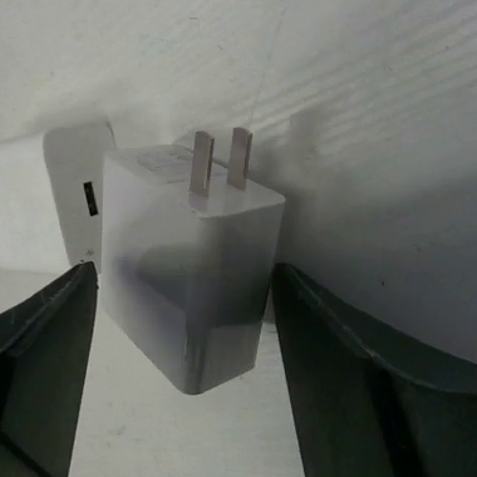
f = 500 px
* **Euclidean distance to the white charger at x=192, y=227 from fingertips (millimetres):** 35
